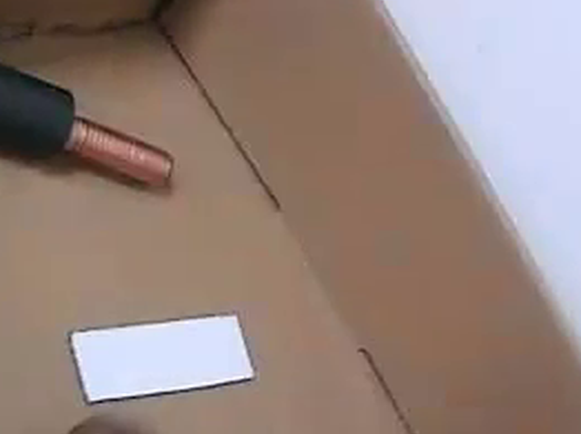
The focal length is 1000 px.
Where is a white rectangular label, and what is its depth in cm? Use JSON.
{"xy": [160, 362], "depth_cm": 25.0}
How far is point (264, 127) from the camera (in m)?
0.286
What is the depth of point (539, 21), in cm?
26.6
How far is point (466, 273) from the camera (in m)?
0.273
